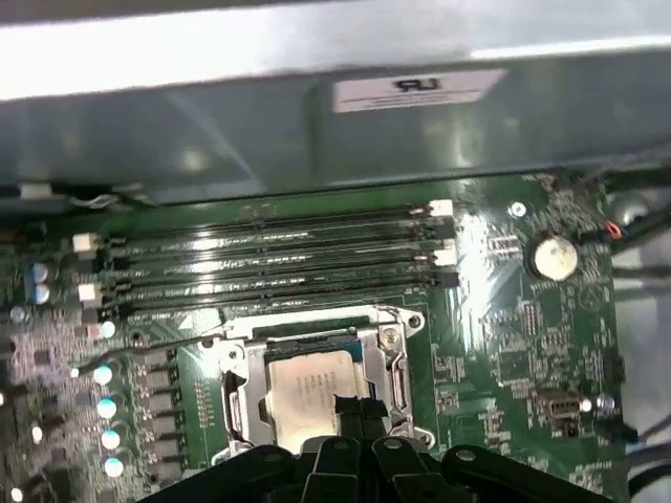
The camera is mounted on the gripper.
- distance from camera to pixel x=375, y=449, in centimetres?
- Maybe 11.4 cm.
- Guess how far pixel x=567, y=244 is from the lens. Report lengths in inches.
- Approximately 7.4 in.
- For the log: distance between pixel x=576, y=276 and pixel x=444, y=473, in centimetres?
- Approximately 13.1 cm.
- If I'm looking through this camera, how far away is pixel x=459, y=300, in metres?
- Pixel x=459, y=300 sits about 0.192 m away.
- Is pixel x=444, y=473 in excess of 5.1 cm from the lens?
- yes
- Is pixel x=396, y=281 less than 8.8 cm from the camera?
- no
